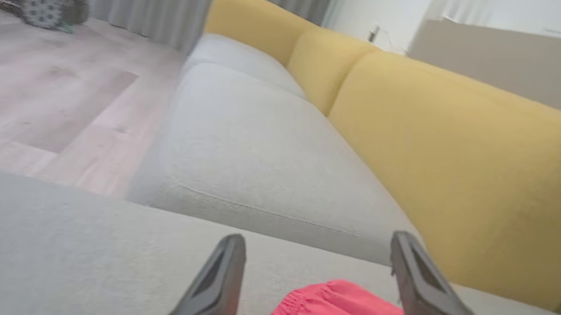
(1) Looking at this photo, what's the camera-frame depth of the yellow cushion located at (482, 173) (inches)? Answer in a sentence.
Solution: The range from the camera to the yellow cushion located at (482, 173) is 28.1 inches.
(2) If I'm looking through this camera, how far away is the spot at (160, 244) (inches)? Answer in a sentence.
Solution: The estimated depth of the spot at (160, 244) from the camera is 13.9 inches.
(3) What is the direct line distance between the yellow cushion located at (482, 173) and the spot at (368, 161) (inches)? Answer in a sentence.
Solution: Measured point to point, the yellow cushion located at (482, 173) and the spot at (368, 161) are 18.3 inches apart.
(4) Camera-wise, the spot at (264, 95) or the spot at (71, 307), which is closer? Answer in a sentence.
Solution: Comparing how far the spot at (264, 95) and the spot at (71, 307) are from the camera, the nearer is the spot at (71, 307).
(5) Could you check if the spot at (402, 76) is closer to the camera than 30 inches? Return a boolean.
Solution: False
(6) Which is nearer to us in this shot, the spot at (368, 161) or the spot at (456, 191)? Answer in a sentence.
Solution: Of the spot at (456, 191) and the spot at (368, 161), the one nearer the lens is the spot at (456, 191).
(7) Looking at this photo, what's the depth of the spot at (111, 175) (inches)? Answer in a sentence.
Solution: From where the picture was taken, the spot at (111, 175) is about 45.8 inches away.
